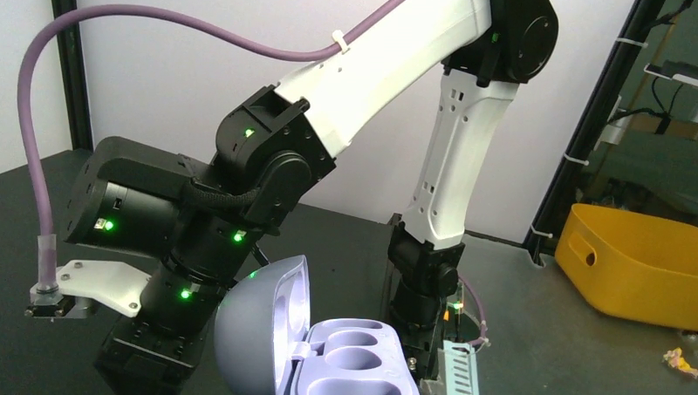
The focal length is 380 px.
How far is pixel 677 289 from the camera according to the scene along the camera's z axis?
0.58 meters

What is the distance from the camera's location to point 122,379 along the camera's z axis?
0.29 metres

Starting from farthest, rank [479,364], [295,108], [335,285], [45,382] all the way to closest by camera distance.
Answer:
[335,285] → [479,364] → [45,382] → [295,108]

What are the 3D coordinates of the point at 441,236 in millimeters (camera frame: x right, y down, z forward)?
(107, 45, 436)

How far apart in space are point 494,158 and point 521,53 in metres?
0.44

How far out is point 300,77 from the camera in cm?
28.3

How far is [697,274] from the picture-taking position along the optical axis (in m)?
0.74

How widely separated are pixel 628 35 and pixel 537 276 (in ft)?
1.43

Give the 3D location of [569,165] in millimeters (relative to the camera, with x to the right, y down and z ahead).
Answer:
(412, -60, 703)

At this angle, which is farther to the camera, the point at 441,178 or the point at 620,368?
the point at 620,368

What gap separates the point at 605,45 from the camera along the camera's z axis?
631mm

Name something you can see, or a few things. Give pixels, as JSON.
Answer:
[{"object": "yellow plastic bin", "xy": [651, 264]}]

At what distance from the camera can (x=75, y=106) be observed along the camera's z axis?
827mm

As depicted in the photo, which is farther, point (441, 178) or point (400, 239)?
point (400, 239)

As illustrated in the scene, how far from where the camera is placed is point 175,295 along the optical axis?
0.907ft

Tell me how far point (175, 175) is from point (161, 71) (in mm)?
665

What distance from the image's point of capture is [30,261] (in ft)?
1.66

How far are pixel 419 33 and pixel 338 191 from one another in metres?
0.56
